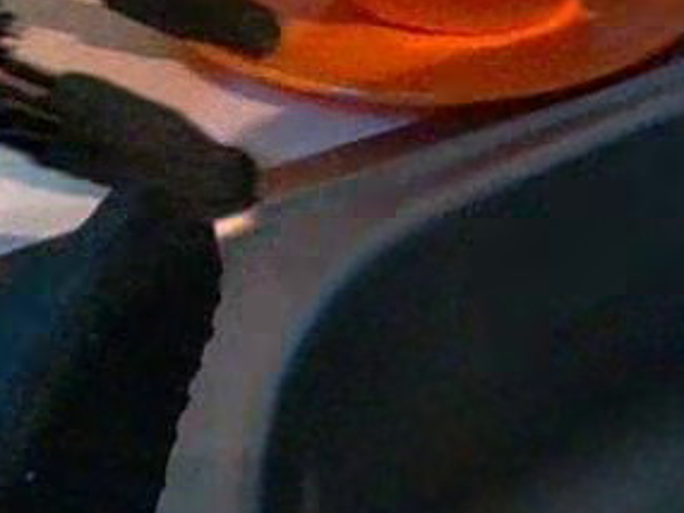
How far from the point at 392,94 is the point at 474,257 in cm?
5.8 centimetres.
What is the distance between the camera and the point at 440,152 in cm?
29.0 centimetres.
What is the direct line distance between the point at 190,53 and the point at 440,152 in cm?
10.4 centimetres.
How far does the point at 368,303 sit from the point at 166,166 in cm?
6.4 centimetres.
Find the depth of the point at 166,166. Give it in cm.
25.8 centimetres.
